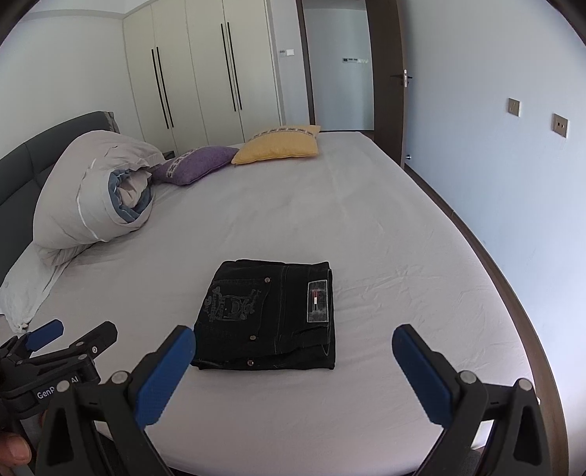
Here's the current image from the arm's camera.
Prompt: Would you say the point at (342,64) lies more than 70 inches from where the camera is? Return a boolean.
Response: True

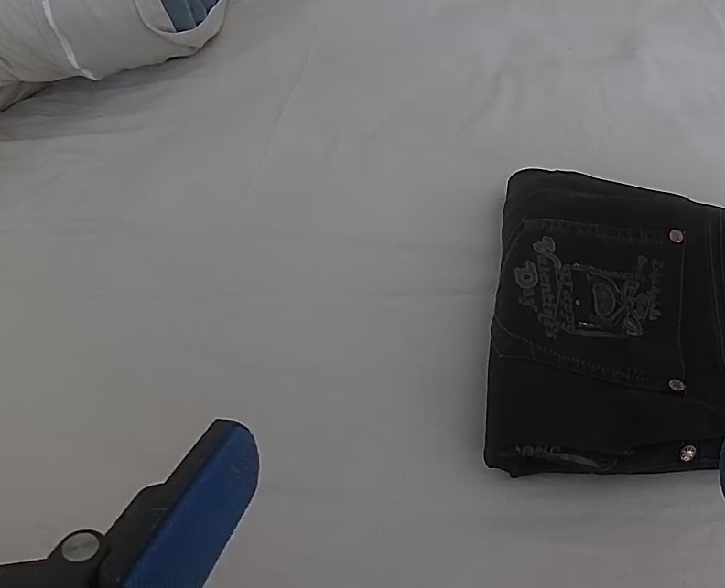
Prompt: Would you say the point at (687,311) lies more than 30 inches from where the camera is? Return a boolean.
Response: False

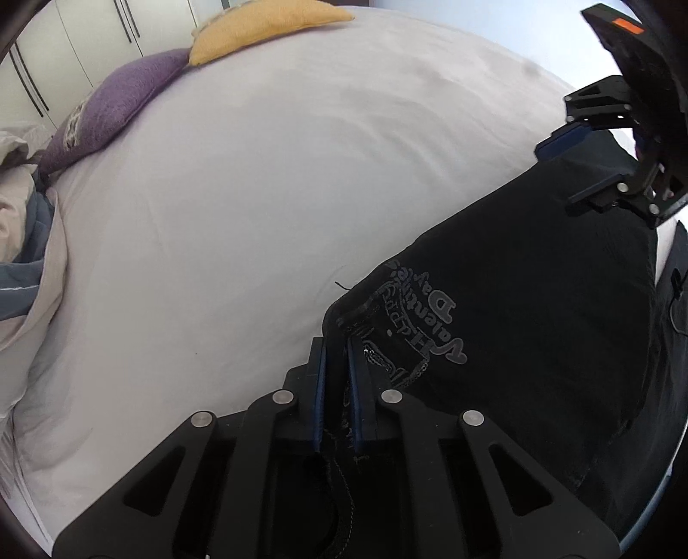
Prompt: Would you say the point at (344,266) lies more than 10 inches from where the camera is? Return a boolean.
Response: False

